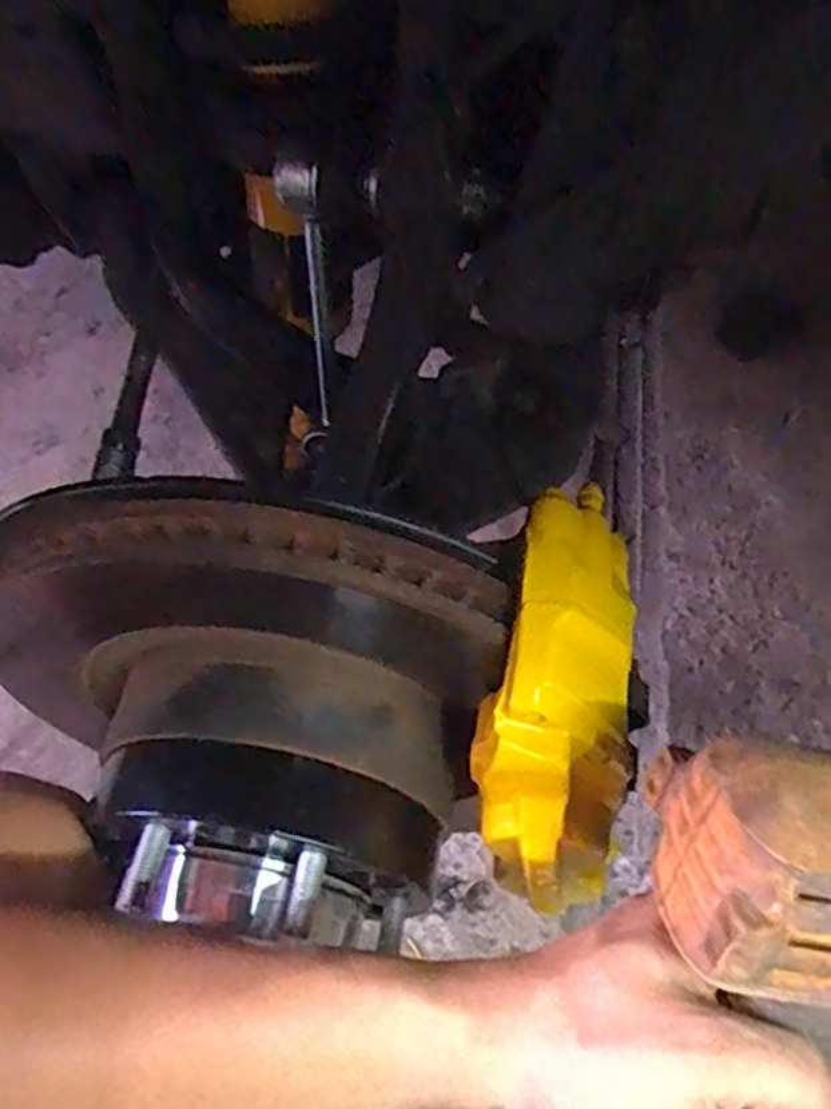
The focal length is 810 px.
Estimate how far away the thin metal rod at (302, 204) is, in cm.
36.9
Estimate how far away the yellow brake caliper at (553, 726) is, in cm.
35.6
